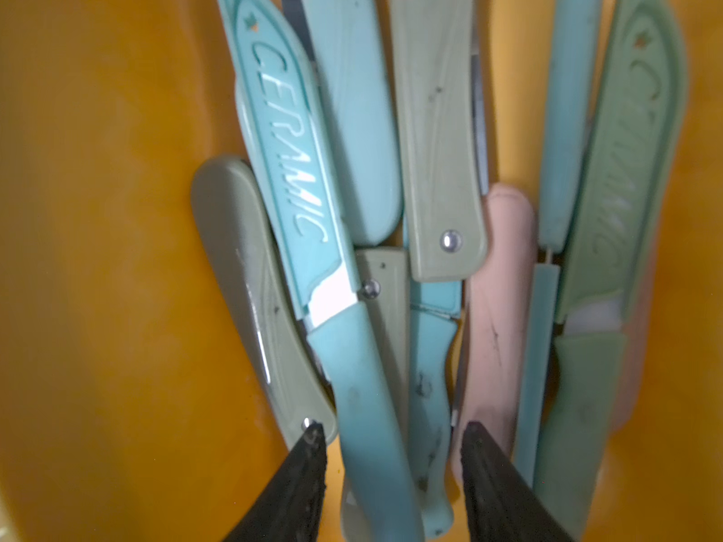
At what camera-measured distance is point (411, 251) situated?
8.6 centimetres

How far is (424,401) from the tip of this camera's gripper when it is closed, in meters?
0.017

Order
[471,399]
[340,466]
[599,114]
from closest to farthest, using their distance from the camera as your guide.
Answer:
1. [599,114]
2. [471,399]
3. [340,466]

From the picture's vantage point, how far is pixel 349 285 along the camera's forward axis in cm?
8.4

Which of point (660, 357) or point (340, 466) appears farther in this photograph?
point (340, 466)

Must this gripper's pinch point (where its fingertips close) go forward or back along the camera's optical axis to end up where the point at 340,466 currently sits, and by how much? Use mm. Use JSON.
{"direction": "forward", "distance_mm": 22}

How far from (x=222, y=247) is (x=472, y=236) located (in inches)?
2.93

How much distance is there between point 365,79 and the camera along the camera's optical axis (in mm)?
82

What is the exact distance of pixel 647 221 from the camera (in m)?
0.077

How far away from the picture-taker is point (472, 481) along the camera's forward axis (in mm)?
84

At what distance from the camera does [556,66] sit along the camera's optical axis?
0.075 meters

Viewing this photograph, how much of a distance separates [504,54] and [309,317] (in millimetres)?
90

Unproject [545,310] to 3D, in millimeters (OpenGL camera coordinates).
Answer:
(53, -11, -84)

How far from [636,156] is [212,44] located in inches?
4.78

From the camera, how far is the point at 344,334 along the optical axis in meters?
0.085

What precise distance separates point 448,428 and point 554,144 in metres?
0.090

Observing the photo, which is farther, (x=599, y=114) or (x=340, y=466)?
(x=340, y=466)

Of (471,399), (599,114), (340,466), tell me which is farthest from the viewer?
(340,466)

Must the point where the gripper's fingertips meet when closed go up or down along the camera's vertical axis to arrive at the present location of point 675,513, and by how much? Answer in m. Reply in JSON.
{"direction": "down", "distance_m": 0.022}

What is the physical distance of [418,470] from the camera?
109mm

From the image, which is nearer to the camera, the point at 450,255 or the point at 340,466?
the point at 450,255

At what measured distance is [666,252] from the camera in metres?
0.085

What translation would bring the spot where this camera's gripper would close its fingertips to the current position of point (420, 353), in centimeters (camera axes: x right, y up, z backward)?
(1.1, 2.5, -0.4)

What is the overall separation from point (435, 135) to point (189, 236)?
75 mm

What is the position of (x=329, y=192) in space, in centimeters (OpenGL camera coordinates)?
(-0.8, 2.0, -8.3)

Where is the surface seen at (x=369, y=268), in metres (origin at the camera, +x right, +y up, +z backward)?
(0.003, 0.001, -0.088)

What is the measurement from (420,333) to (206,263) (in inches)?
2.75
